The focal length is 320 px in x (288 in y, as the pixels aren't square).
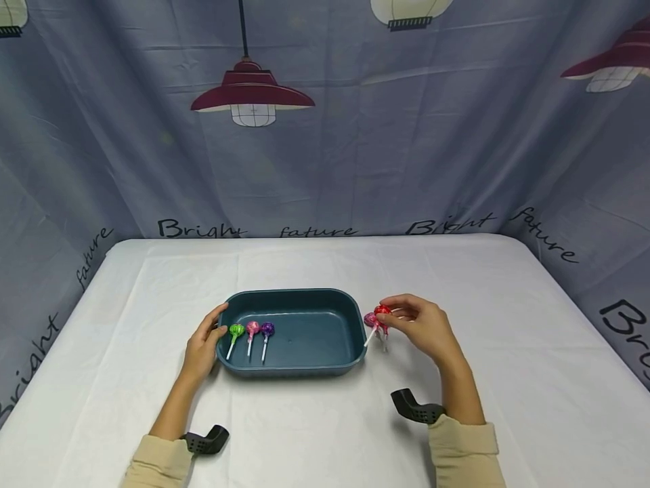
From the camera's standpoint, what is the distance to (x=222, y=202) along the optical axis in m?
0.692

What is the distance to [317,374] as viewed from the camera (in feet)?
1.763

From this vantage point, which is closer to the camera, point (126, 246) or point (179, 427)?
point (179, 427)

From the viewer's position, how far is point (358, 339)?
0.571 m

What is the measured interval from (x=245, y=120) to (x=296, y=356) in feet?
1.535

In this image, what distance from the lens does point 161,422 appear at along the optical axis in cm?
42.5

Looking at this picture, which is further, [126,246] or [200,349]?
[126,246]

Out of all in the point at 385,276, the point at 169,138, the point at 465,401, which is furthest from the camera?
the point at 385,276

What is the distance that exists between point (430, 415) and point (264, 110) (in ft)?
1.818

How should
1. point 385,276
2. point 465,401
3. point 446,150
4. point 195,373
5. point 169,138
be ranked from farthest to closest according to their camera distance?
point 385,276
point 446,150
point 169,138
point 195,373
point 465,401

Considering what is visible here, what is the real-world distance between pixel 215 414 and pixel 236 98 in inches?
22.16

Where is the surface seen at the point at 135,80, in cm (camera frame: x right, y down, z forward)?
(-29.9, -28.9, 47.1)

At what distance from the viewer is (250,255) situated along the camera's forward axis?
29.52 inches

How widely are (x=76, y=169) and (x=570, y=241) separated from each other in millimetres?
1025

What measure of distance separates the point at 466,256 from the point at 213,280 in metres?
0.575

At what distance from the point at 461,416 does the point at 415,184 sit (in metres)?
0.458

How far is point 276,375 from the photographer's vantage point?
1.723 ft

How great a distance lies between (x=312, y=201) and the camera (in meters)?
0.708

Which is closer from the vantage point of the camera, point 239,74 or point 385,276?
point 239,74

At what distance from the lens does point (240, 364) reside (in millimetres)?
537

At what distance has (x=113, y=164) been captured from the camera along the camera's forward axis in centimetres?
60.6

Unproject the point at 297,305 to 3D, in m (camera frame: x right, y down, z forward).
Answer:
(-0.054, 0.134, 0.628)

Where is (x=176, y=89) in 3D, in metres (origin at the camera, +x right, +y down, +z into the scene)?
(-0.238, -0.277, 0.488)
